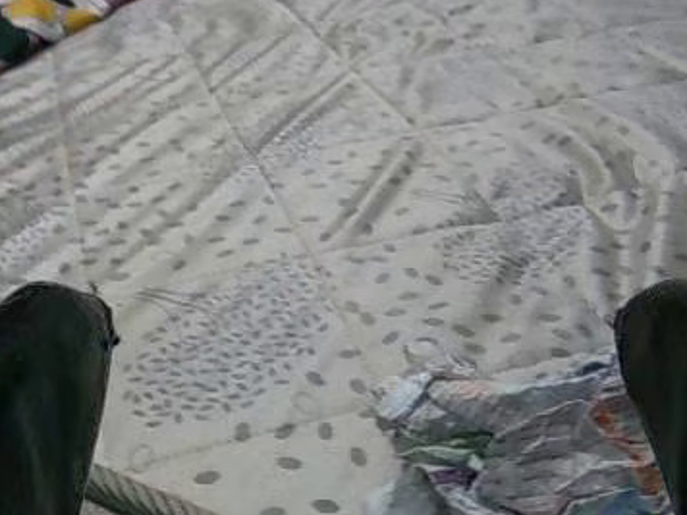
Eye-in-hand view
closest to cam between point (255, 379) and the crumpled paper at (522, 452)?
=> Looks like the crumpled paper at (522, 452).
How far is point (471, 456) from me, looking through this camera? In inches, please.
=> I'd estimate 9.3 in.
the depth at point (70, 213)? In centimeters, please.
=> Depth: 41.0 cm.
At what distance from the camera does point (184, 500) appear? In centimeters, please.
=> About 25.9 cm from the camera.
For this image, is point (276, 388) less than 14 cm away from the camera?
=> No
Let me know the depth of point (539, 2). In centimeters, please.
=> Around 63.6 cm.
